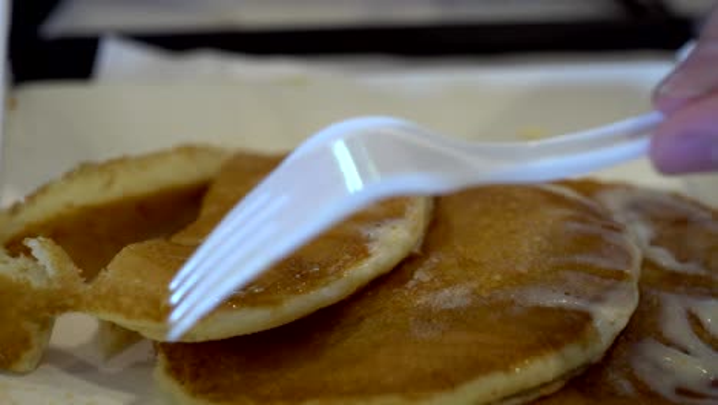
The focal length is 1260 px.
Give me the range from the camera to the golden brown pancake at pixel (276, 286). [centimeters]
29.1cm

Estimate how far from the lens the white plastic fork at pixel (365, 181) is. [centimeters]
26.4cm

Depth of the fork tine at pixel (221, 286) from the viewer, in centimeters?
26.8cm

